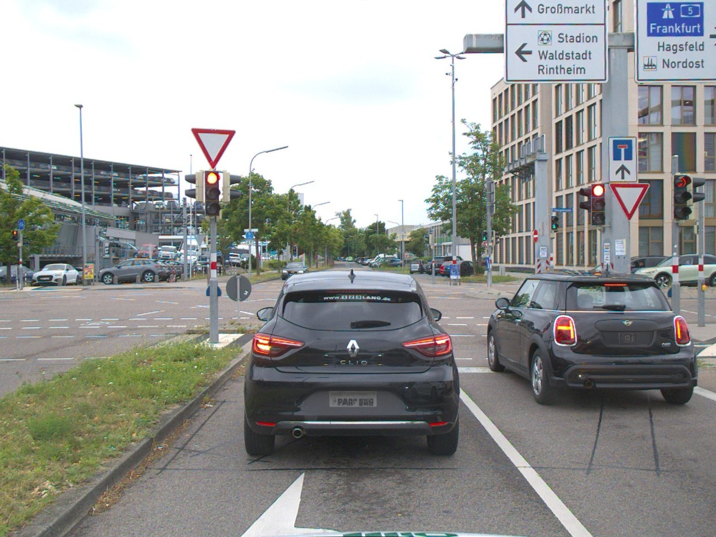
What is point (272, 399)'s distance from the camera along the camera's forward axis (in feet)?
17.4

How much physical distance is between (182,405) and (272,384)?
90.8 inches

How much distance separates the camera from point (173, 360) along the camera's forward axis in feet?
34.7

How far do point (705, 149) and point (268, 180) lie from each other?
3438 cm

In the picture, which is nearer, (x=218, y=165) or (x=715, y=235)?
(x=218, y=165)

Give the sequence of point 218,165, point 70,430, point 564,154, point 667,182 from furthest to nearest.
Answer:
point 564,154
point 667,182
point 218,165
point 70,430

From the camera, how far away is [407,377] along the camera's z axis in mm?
5396

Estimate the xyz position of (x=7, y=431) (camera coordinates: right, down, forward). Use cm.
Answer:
(-287, 127, 594)

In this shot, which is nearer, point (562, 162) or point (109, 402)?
point (109, 402)

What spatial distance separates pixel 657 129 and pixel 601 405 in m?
54.1

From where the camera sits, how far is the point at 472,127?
57070mm

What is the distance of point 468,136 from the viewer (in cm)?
5757

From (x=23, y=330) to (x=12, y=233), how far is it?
2650 centimetres

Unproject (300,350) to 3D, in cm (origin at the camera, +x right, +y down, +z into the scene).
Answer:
(-43, 57, 532)

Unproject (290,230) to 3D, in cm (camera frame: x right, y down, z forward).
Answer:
(-626, -336, 6720)

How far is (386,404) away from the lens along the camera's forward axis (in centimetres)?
529

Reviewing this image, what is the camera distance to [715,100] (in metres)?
57.0

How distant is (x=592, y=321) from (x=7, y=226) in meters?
42.2

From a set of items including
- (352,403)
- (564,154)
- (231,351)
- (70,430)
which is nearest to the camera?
(352,403)

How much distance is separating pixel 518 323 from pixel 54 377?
215 inches

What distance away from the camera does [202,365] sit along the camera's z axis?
30.1 ft

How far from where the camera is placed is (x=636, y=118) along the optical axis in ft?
185

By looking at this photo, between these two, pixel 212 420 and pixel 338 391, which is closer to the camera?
pixel 338 391
